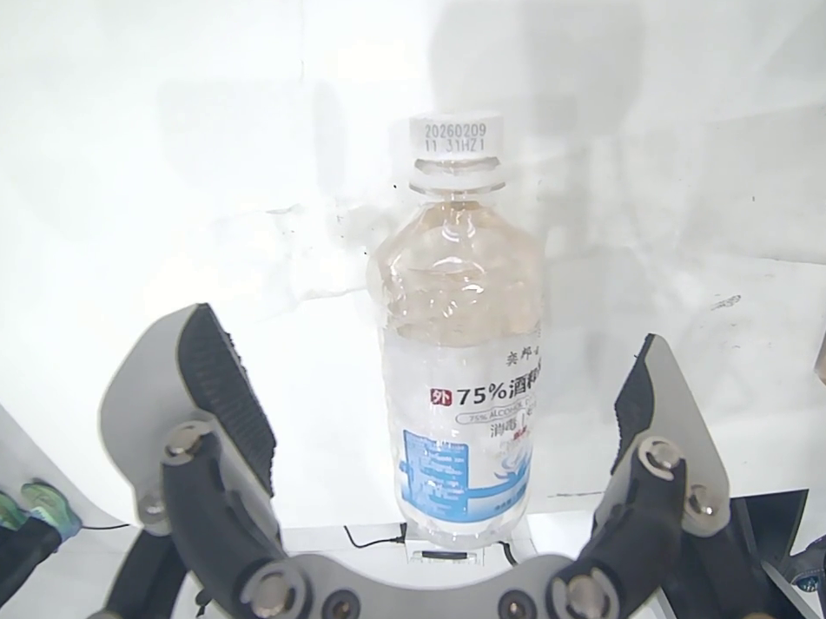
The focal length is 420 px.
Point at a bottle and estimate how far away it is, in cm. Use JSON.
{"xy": [454, 284], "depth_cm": 13.2}
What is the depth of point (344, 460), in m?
0.263
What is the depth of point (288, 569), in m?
0.061
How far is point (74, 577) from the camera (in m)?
1.582
